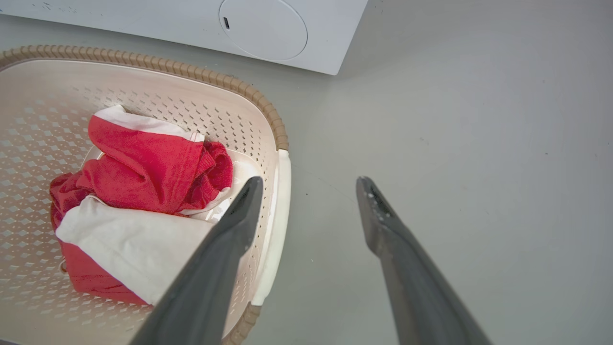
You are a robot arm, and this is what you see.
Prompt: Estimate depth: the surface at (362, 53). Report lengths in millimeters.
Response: 415mm.

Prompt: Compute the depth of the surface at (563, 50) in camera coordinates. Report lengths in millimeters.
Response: About 461mm.

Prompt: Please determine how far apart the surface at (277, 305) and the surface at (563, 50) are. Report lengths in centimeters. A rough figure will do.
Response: Roughly 73cm.

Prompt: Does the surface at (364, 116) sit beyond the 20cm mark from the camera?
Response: yes

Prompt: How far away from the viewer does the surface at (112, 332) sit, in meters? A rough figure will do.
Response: The depth is 0.23m.

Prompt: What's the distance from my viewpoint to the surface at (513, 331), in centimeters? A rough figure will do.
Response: Close to 30cm.

